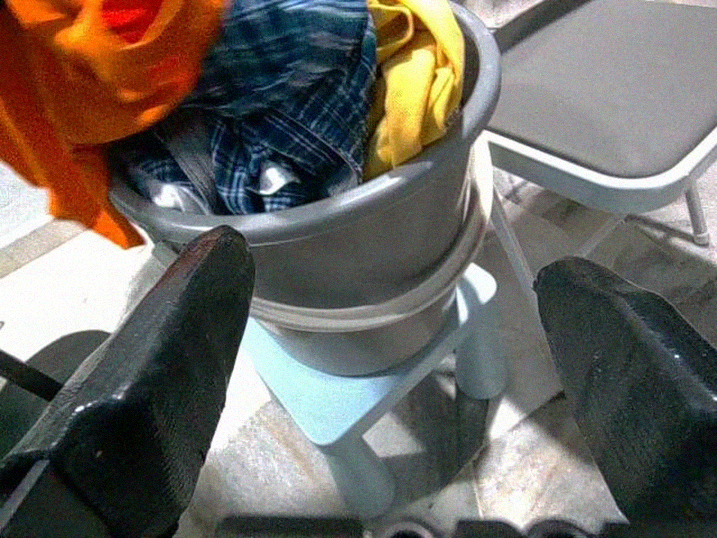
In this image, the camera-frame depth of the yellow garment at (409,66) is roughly 27 cm.
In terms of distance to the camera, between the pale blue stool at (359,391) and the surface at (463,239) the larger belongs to the pale blue stool at (359,391).
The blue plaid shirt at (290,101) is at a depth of 26 cm.
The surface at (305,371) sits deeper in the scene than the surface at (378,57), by 29 cm.
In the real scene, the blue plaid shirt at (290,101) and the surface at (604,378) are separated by 23 cm, point to point.
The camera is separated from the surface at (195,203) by 28 cm.
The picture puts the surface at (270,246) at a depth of 27 cm.
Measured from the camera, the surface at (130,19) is 22 cm away.
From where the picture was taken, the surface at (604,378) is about 8 cm away.
